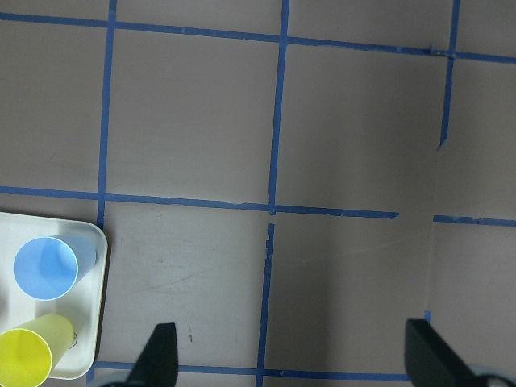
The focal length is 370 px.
end effector tip to the IKEA cup near (51, 264) distance: 419 mm
